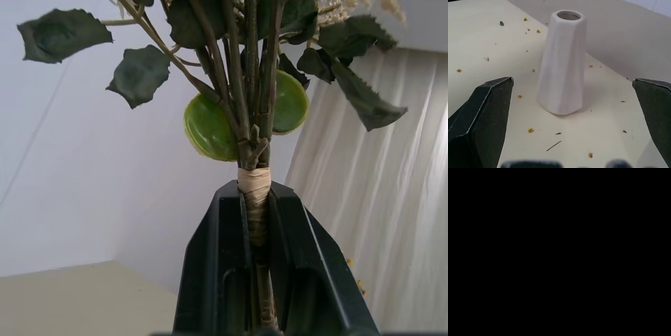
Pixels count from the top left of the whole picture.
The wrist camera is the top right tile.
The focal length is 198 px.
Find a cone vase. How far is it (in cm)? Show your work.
Position in the image: (563, 68)
Endpoints: (558, 114), (567, 10)
Size in the image = √((567 - 558)² + (114 - 10)²) = 104 px
Physical size ≈ 14.8 cm
Distance = focal length × physical size / size in the image = 198 × 14.8 / 104 = 28.2 cm
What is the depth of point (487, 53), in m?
0.42
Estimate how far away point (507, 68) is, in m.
0.38
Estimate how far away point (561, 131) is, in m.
0.28
